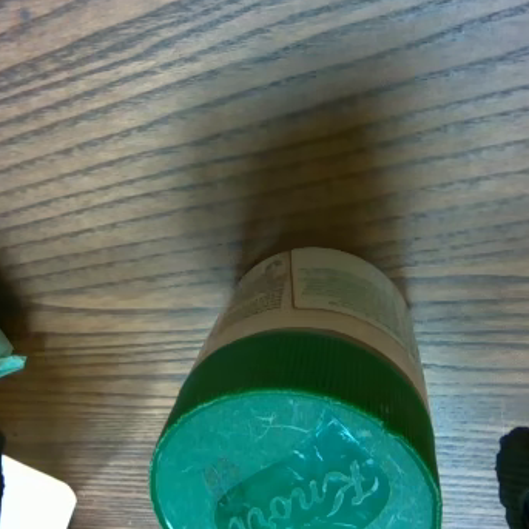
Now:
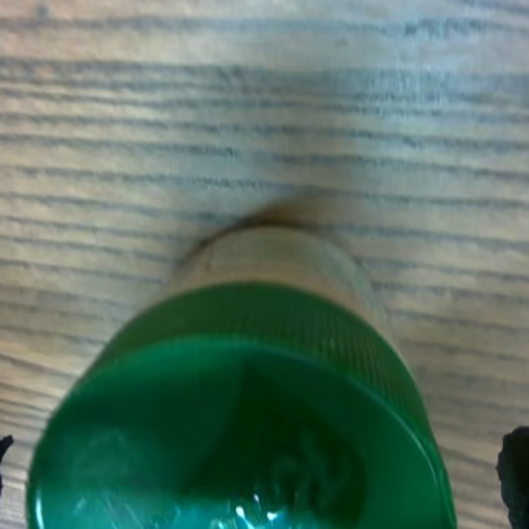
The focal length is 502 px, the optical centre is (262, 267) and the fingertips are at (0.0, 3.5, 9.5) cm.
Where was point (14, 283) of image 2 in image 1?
[88, 248]
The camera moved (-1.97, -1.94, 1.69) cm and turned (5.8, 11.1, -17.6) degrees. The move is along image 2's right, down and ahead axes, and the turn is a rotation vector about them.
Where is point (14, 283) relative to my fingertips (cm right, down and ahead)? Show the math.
Same point in image 1: (88, 248)
Lens distortion: small
Without the rotation = (88, 248) rotated by (-5.8, -11.1, 17.6) degrees = (-20, 227)
Disparity in y = 227 - 283 = -56 px
Pixels from centre = 227 - 267 = -40 px
Depth = (focal length * move down - pixels from centre * move ahead) / disparity = (502 * (-1.94) - (-40) * 1.69) / (-56) = (-973.88 - (-67.6)) / (-56) = -906.28 / (-56) = 16.2 cm
Right of the camera = (x - centre x) * depth / focal length = (14 - 262) * 16.2 / 502 = -8.0 cm
Down from the camera = (y - centre y) * depth / focal length = (283 - 267) * 16.2 / 502 = 0.5 cm
From the fingertips = (right, down, depth) - fingertips = (-8.0, 0.5, 16.2) - (0.0, 3.5, 9.5) = (-8.0, -3.0, 6.7) cm
Is that point where the fingertips would close? no
